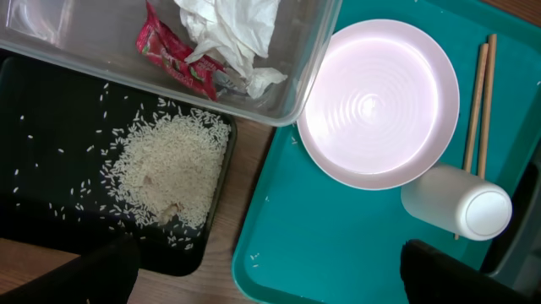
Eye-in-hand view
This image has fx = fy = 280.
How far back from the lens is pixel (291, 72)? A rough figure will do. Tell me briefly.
Approximately 290 millimetres.
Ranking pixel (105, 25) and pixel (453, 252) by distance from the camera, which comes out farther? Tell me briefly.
That's pixel (453, 252).
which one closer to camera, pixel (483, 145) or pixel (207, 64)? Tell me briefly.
Pixel (207, 64) is closer to the camera.
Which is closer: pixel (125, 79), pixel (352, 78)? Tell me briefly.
Pixel (125, 79) is the nearer one.
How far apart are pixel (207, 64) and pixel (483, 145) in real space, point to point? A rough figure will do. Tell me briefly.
About 336 millimetres.
